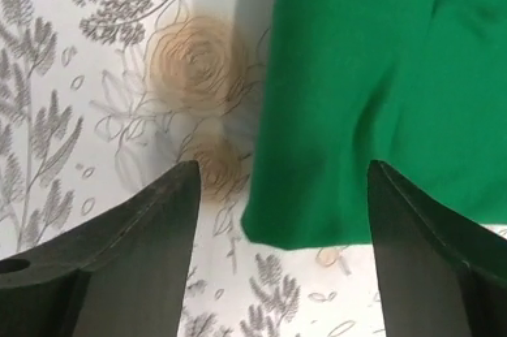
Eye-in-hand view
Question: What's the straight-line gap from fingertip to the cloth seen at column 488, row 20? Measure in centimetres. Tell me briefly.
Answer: The distance separating the cloth seen at column 488, row 20 from the fingertips is 13.2 cm.

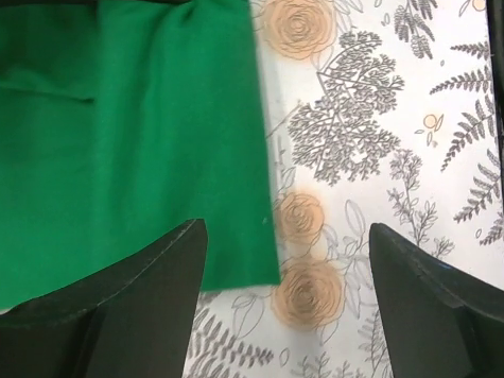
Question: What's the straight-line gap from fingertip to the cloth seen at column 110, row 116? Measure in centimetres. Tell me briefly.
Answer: The distance separating the cloth seen at column 110, row 116 from the fingertips is 11.6 cm.

